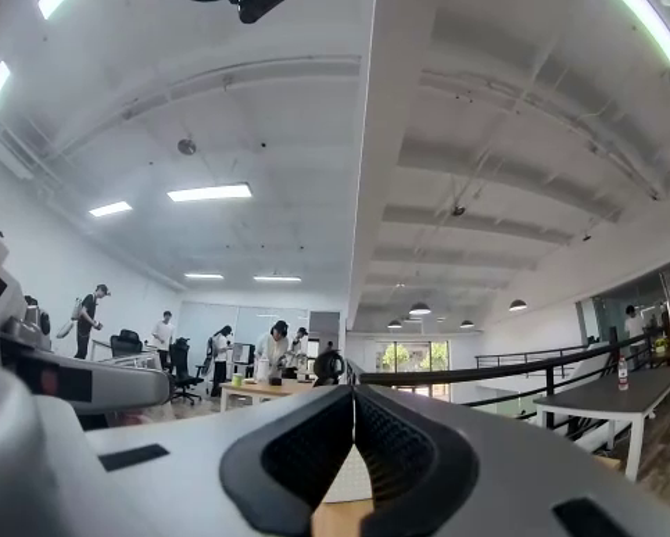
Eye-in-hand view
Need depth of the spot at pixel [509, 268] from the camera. Roughly 5.20 m.
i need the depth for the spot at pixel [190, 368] Roughly 5.22 m.
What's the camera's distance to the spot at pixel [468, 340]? Roughly 6.61 m.
